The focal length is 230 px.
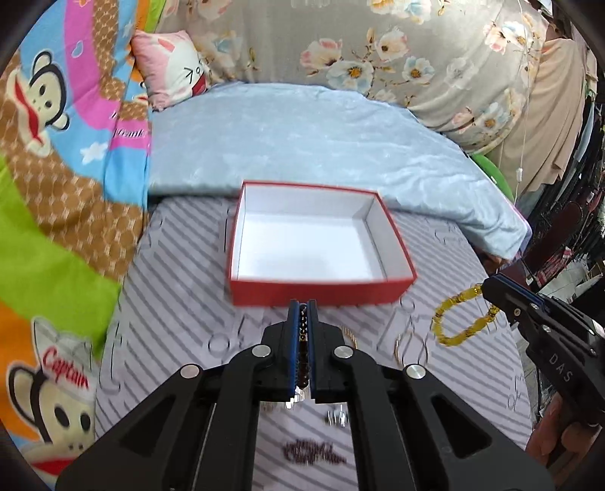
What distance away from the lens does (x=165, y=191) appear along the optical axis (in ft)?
1.193

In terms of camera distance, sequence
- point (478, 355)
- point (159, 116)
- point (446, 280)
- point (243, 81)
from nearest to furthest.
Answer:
point (478, 355) → point (446, 280) → point (159, 116) → point (243, 81)

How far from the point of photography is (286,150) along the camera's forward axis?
486 mm

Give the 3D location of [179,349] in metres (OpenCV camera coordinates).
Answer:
(-0.141, 0.120, 0.222)

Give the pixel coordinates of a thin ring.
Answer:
(410, 349)

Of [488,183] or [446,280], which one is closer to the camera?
[446,280]

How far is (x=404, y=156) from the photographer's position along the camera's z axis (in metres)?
0.608

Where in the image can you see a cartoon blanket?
[56,189]

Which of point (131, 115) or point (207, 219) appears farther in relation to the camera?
point (131, 115)

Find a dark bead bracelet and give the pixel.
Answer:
(303, 340)

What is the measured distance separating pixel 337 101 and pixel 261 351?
1.042 metres

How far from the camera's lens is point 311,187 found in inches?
14.41

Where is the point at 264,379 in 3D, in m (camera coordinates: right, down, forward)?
(-0.012, 0.044, 0.066)

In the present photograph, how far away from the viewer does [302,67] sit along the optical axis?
0.830 metres

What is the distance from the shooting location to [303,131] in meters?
0.581

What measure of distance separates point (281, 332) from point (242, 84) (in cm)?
108.9

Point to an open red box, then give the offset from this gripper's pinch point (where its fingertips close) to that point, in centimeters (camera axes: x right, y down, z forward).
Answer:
[321, 291], offset (2.2, 1.7, 12.7)

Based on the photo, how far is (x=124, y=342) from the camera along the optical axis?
20.5 centimetres

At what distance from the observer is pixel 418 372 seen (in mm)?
61

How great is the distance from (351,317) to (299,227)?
6.73 inches

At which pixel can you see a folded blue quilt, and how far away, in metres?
[303,139], 0.543 metres

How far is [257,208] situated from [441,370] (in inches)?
15.17
